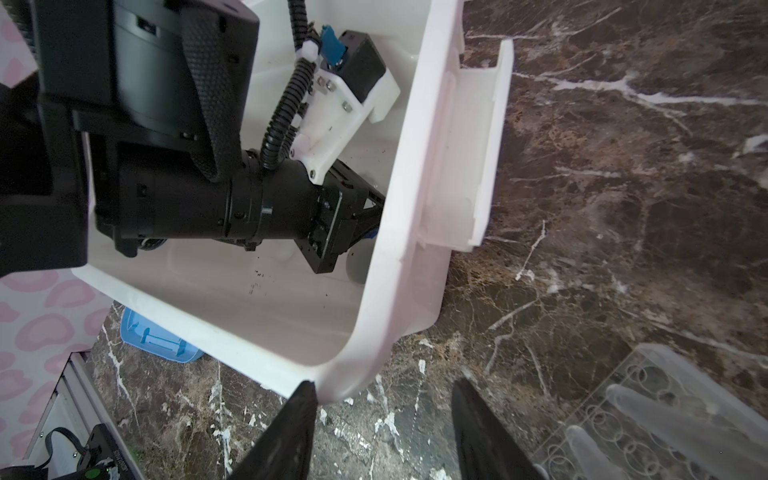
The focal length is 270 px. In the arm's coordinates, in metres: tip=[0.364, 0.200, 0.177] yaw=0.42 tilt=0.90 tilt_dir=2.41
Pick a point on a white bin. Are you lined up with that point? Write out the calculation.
White bin: at (411, 216)
Spot straight below the gripper: (464, 361)
Error right in the picture ≈ 0.016 m (measured parallel to the ground, though from here the point appears left of the landing spot)
Error up in the picture ≈ 0.058 m
Picture right, in the arm's axes = (cos(yaw), sin(yaw)) = (cos(0.42), sin(0.42)) = (0.913, 0.408)
Picture up, in the arm's axes = (-sin(yaw), cos(yaw)) = (-0.408, 0.913)
Move = error right × picture right + error up × picture up = 0.016 × (0.913, 0.408) + 0.058 × (-0.408, 0.913) = (-0.009, 0.059) m
Target = tip + move = (0.364, 0.200) + (-0.009, 0.059) = (0.355, 0.259) m
Distance to move = √((-0.009)² + 0.059²) = 0.060 m
Lined up (within 0.02 m)? 0.060 ≥ 0.02, so no
